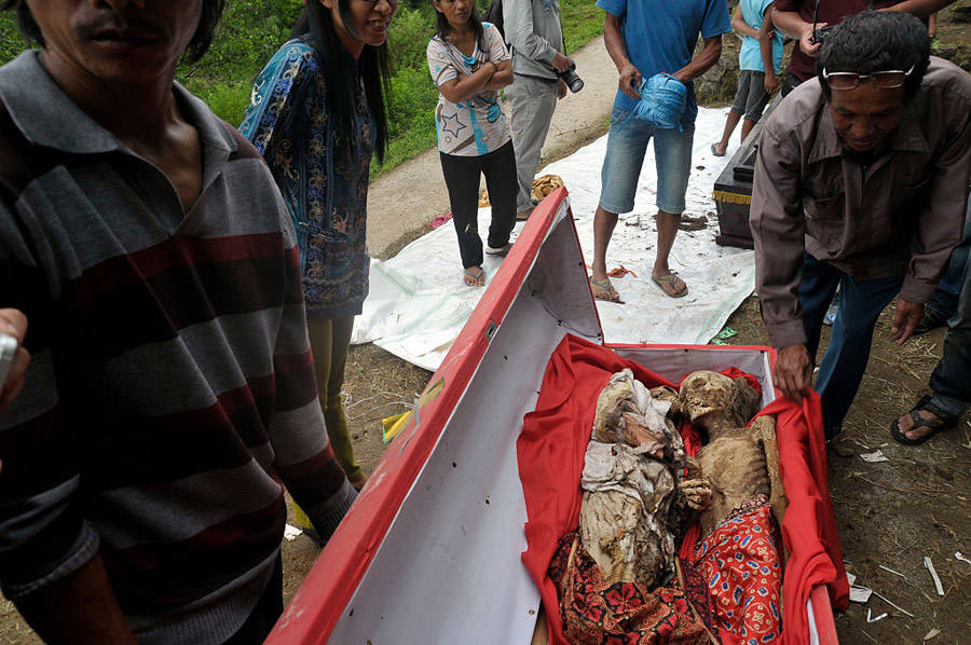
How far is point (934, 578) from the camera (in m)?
2.656
